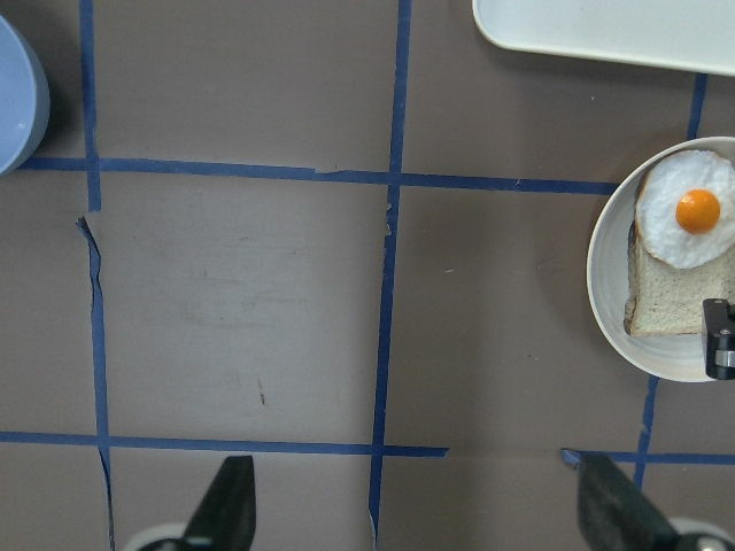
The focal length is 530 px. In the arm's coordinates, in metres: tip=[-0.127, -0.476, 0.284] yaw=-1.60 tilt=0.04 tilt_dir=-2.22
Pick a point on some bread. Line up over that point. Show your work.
Bread: at (667, 295)
Where the gripper would land: (375, 298)
Error right in the image: about 0.239 m
Error up in the image: about -0.001 m
Image right, in the arm's axes = (cos(yaw), sin(yaw)) = (cos(-1.60), sin(-1.60)) = (-0.029, -1.000)
Image up, in the arm's axes = (-sin(yaw), cos(yaw)) = (1.000, -0.029)
Move = error right * image right + error up * image up = 0.239 * (-0.029, -1.000) + (-0.001) * (1.000, -0.029) = (-0.008, -0.239) m
Target = tip + move = (-0.127, -0.476) + (-0.008, -0.239) = (-0.135, -0.715) m
Distance to move = sqrt((-0.008)^2 + (-0.239)^2) = 0.239 m
Lined up to begin with (within 0.02 m)? 0.239 >= 0.02, so no
